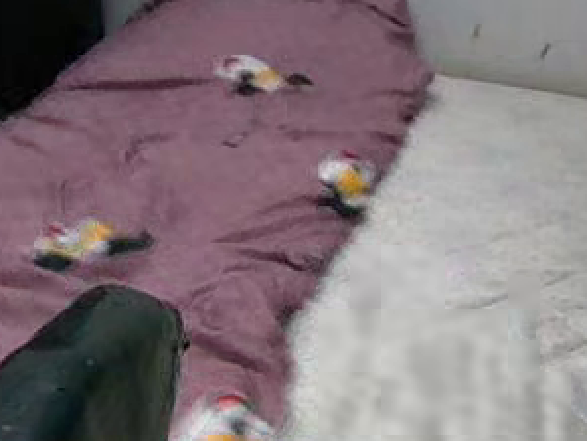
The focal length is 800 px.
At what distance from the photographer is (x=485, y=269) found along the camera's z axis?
2.645 feet

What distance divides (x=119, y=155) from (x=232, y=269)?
0.286 metres

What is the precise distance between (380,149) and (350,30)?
0.968 ft

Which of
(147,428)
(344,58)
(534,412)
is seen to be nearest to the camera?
(147,428)

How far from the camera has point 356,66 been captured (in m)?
1.172

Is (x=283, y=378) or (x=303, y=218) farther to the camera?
(x=303, y=218)

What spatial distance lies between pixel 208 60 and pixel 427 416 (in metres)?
0.698

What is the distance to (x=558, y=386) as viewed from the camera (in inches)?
25.50

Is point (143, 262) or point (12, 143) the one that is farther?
point (12, 143)

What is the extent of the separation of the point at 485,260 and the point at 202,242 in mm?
288

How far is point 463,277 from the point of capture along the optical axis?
0.793m

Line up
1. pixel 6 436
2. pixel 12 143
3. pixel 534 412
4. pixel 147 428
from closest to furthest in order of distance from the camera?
pixel 6 436 < pixel 147 428 < pixel 534 412 < pixel 12 143

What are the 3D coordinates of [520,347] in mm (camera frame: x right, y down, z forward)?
(201, 112, 693)

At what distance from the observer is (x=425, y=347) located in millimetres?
689

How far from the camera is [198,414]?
56.9 centimetres

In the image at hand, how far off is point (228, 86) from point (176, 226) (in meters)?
0.367

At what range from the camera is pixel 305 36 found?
122.0cm

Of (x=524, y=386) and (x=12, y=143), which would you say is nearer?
(x=524, y=386)

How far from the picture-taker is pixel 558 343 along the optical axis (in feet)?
2.299

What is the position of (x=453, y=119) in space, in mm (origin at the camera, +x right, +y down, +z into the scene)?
(234, -146, 1169)

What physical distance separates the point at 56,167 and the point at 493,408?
54.9 centimetres

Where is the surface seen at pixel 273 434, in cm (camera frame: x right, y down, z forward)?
(-1.4, 15.6, 58.6)

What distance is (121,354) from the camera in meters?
0.082
